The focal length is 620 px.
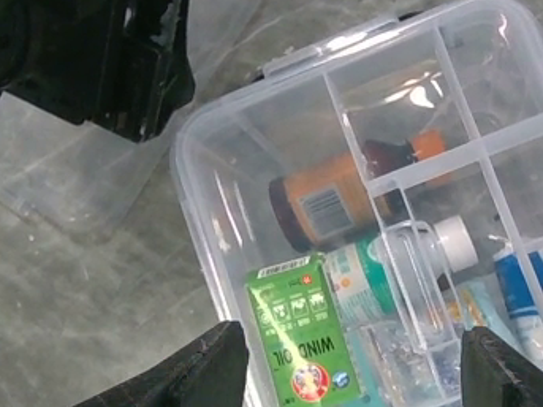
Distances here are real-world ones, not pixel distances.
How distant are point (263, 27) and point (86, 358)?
0.789ft

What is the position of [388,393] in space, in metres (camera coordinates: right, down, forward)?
(0.045, 0.074, 0.233)

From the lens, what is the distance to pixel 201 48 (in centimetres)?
43.0

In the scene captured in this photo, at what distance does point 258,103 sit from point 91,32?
9.1cm

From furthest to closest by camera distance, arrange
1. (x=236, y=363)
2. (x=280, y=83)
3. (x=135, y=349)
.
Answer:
(x=135, y=349) > (x=280, y=83) > (x=236, y=363)

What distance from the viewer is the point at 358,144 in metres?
0.247

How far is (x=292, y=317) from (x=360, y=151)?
7.1 centimetres

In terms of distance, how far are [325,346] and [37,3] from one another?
0.174m

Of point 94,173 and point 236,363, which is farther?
point 94,173

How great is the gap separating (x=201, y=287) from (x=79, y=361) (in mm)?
94

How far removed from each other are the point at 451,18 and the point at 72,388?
0.322m

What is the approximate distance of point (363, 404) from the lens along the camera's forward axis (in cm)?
23.4

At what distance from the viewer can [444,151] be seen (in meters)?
0.236

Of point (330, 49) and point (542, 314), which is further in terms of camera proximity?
point (330, 49)

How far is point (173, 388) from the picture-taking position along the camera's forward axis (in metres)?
0.105

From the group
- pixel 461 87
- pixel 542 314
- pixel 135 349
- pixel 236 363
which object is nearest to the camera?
pixel 236 363

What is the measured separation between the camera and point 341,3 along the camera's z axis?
1.330 ft

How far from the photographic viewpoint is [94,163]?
0.438 m

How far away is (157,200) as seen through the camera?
0.419 metres

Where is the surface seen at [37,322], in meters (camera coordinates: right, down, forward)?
(-0.151, 0.078, 0.429)

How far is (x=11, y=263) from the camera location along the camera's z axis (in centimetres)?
44.3

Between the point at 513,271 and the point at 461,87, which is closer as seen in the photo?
the point at 461,87

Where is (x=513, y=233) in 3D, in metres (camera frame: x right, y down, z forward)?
(0.091, 0.011, 0.223)
